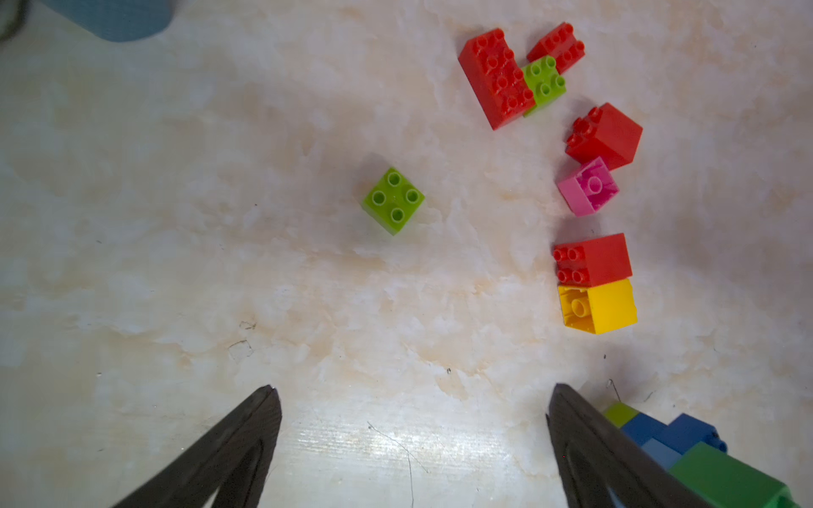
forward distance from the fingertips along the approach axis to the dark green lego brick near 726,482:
22 mm.
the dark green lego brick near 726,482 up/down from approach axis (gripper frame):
Down 94 mm.
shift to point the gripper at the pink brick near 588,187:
Right 141 mm, up 23 mm.
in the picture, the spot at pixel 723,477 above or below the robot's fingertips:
Below.
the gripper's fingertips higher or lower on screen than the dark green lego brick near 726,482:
Higher.
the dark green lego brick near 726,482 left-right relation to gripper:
Right.
